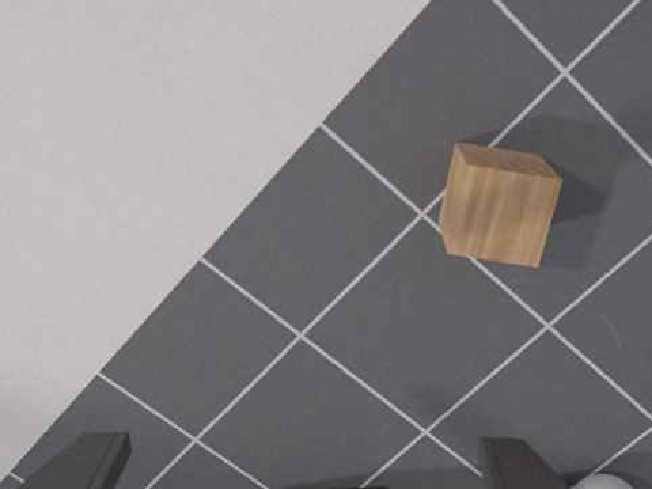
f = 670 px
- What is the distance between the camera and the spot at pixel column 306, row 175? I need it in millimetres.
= 200
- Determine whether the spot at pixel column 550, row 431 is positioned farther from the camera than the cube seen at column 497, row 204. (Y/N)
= Y
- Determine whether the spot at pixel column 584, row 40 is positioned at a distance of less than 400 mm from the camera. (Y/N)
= Y
